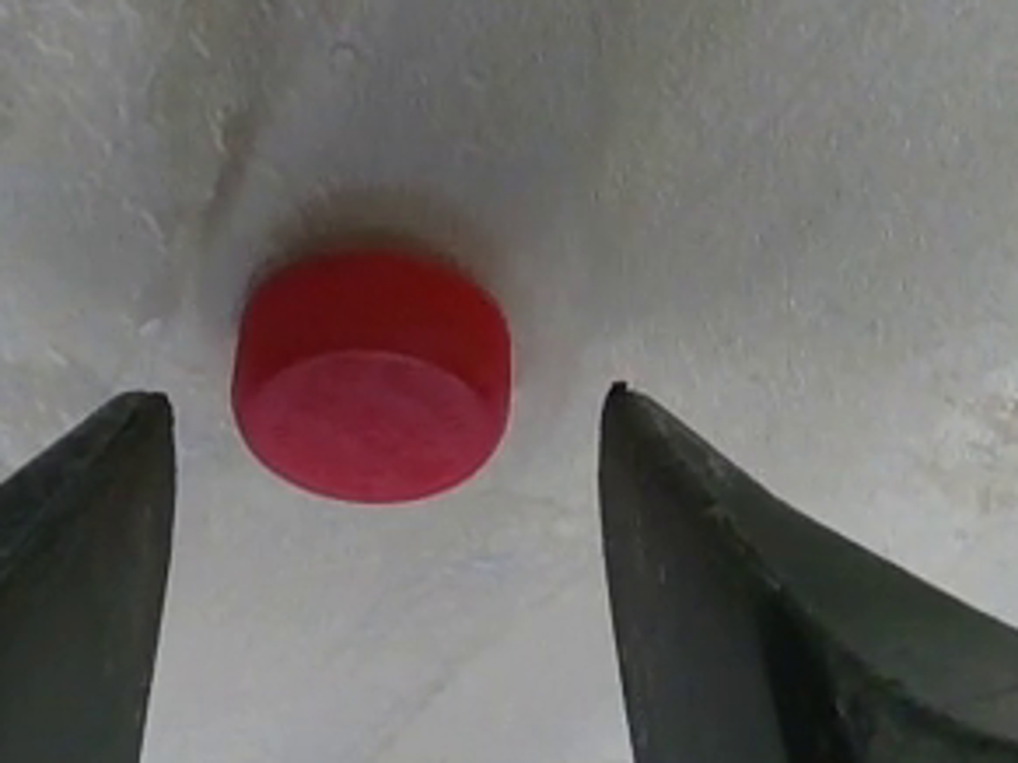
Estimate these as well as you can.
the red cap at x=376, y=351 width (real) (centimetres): 3.0
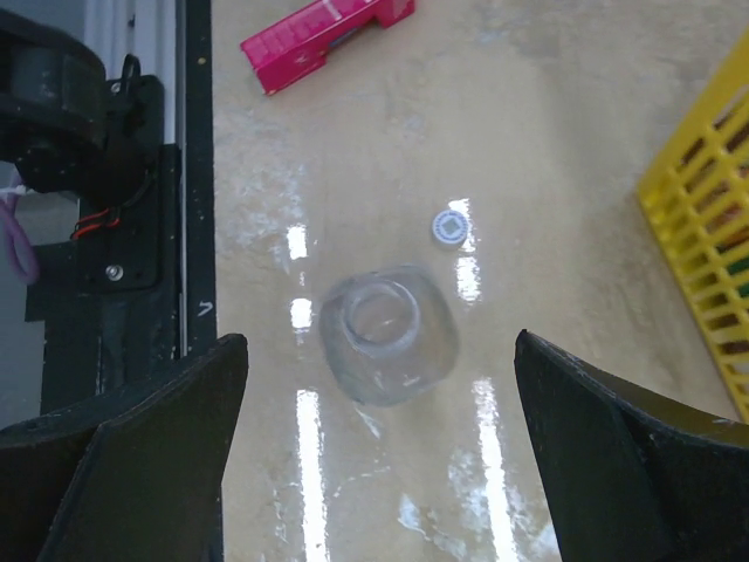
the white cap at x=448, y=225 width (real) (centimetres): 2.8
